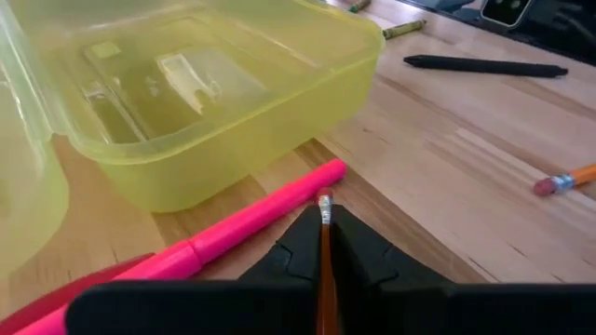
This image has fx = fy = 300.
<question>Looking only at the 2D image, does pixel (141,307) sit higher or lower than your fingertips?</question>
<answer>Pixel (141,307) is lower in the 2D image.</answer>
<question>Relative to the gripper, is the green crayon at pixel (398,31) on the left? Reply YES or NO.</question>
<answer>NO</answer>
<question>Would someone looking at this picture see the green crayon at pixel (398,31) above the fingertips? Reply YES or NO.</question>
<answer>YES.</answer>
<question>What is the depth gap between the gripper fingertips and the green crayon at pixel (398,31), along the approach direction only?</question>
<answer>Looks like 18.9cm.</answer>
